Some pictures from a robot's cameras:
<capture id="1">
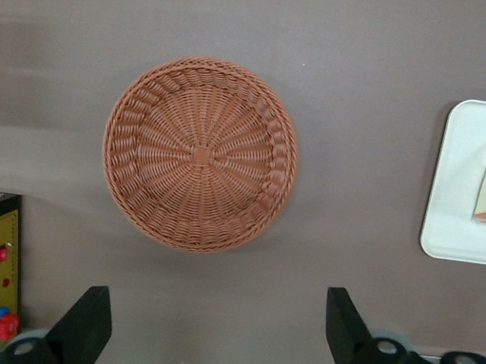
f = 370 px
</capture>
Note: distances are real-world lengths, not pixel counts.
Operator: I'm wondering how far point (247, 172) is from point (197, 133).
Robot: About 100 mm
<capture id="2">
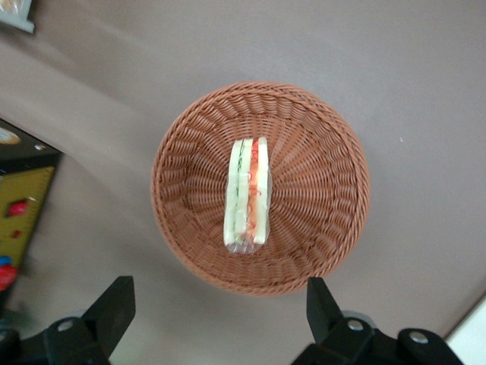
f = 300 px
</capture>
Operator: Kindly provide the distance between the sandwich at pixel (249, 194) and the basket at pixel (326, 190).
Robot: About 134 mm
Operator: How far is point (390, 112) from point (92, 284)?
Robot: About 554 mm
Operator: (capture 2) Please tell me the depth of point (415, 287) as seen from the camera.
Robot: About 453 mm
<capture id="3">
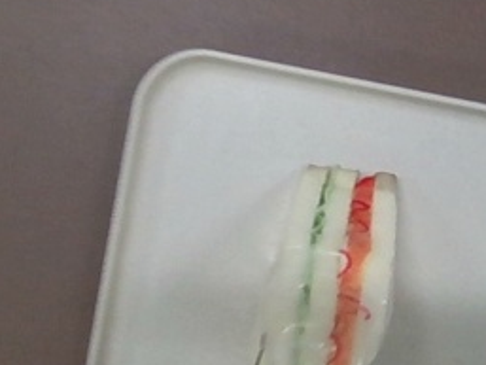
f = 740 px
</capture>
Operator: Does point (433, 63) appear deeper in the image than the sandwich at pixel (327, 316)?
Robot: Yes
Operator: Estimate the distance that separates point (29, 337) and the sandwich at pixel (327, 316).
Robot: About 172 mm
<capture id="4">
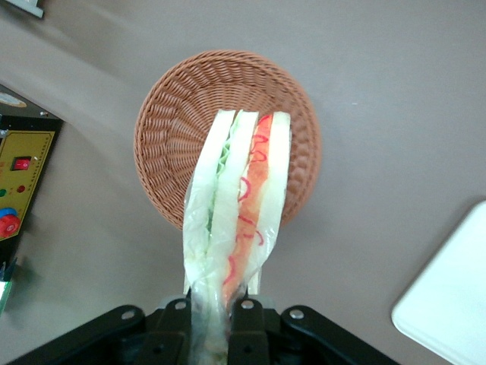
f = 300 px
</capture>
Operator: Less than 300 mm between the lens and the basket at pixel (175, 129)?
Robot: No
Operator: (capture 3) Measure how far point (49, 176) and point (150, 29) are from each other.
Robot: About 93 mm
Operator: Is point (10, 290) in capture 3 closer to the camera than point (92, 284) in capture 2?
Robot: Yes
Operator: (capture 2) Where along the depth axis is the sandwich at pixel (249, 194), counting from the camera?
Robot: About 354 mm
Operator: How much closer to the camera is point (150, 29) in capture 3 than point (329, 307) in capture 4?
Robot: 137 mm
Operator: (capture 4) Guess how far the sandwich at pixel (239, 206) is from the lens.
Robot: About 148 mm
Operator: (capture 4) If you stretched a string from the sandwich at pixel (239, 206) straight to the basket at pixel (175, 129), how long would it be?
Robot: About 387 mm
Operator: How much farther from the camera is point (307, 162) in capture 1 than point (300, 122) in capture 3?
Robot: 226 mm
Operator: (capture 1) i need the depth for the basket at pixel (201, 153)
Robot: About 592 mm
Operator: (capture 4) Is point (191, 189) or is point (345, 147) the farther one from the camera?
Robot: Point (345, 147)
